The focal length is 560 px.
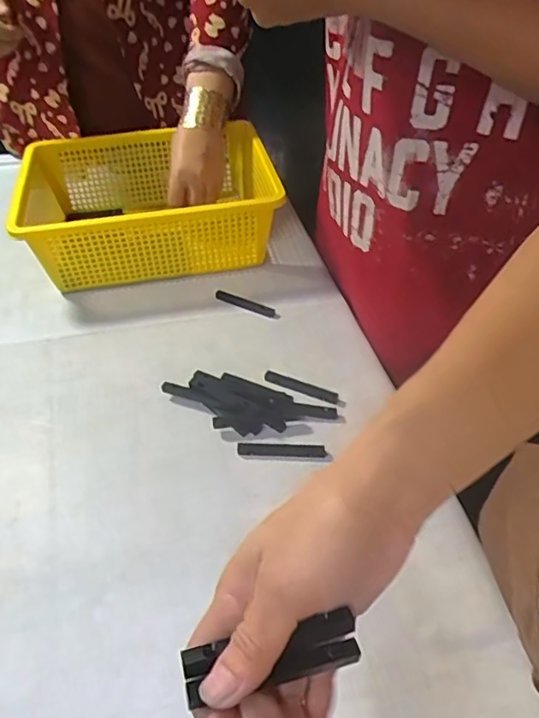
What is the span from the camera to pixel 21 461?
1.610ft

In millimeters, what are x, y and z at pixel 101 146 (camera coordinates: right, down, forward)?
(-225, -285, 750)

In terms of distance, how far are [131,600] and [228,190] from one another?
23.62 inches

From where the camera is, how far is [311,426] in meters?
0.51

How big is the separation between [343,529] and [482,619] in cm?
23.2

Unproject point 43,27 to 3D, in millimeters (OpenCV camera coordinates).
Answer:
(-303, -444, 749)

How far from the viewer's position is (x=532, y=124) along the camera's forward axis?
40.0 cm

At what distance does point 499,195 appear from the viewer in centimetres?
43.9

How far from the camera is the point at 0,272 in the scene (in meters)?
0.69

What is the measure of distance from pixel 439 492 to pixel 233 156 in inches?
24.88

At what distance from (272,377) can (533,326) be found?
1.031 feet

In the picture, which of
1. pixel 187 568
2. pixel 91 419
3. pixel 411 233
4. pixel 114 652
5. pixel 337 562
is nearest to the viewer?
pixel 337 562

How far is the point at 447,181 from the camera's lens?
1.451 ft

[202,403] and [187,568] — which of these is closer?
[187,568]

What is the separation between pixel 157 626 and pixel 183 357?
26.5 centimetres

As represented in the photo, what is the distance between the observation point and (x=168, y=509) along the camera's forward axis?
45.3 cm

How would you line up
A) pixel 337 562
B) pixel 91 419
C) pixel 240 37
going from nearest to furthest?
pixel 337 562 < pixel 91 419 < pixel 240 37

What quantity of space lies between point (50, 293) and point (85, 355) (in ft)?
0.43

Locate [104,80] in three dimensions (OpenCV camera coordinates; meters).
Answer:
(-0.255, -0.432, 0.867)

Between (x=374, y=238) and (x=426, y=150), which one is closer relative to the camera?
(x=426, y=150)

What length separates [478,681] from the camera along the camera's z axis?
1.183ft

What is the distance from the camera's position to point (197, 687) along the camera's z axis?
226mm

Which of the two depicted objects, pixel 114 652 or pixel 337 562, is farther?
pixel 114 652
